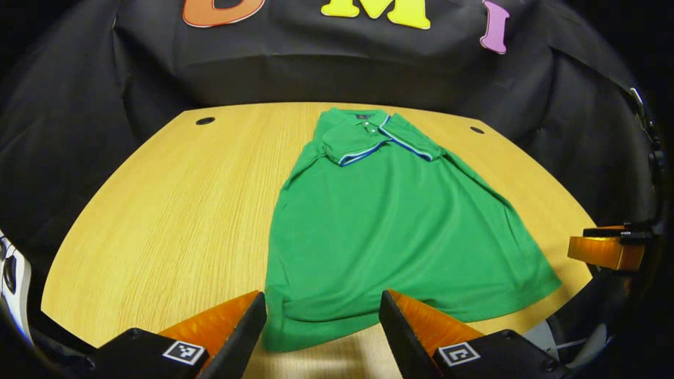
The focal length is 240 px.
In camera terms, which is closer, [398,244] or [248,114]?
[398,244]

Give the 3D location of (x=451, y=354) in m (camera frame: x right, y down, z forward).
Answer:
(0.044, 0.068, 0.058)

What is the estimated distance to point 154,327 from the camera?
5.04 inches

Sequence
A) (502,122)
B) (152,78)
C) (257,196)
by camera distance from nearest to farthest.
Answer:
(257,196) < (152,78) < (502,122)

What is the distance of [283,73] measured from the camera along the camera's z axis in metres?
0.593

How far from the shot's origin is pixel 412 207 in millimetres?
284

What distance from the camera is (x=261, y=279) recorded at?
19.7cm

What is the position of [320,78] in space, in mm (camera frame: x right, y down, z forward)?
(-45, -376, 620)

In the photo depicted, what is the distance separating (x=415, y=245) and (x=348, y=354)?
143 mm

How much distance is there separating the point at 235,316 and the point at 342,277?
0.117 metres

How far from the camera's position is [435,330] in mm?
86

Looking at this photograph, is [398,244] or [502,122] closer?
[398,244]

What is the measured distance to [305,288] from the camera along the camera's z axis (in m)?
0.187

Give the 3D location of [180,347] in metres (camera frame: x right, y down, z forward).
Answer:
(-0.060, 0.068, 0.054)

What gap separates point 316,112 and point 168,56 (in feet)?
1.777

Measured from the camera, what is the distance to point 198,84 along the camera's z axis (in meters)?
0.565

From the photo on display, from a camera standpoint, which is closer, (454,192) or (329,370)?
(329,370)

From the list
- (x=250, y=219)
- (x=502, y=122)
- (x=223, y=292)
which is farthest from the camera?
(x=502, y=122)

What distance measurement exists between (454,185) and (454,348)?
1.019ft

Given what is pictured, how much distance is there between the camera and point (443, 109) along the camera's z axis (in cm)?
72.0

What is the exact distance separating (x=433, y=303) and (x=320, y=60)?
2.251ft

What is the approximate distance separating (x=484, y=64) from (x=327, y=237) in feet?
2.750

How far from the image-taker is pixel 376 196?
0.300 meters
